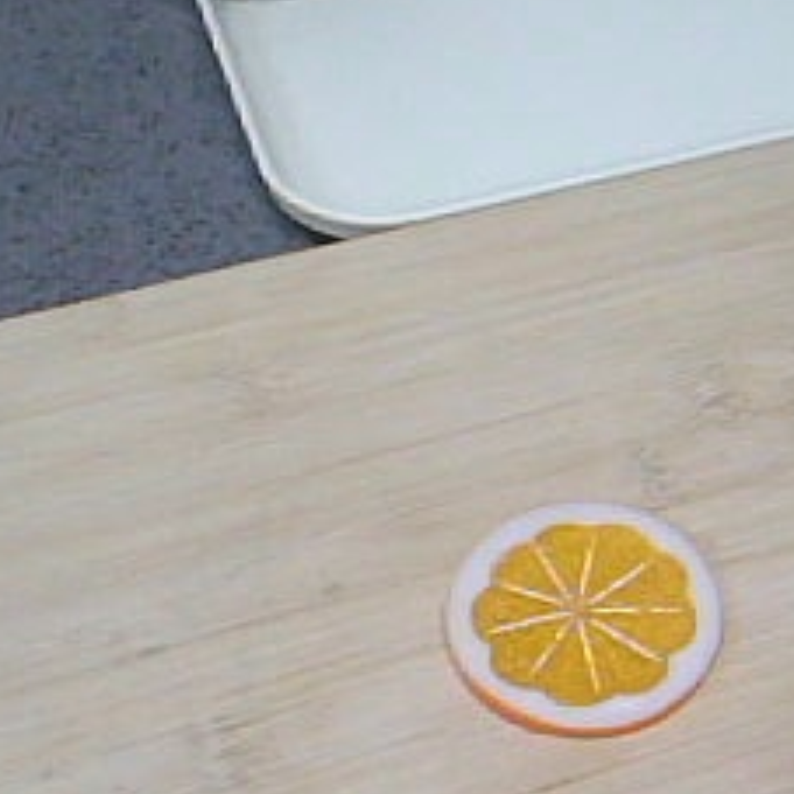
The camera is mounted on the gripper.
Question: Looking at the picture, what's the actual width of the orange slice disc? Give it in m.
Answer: 0.056 meters

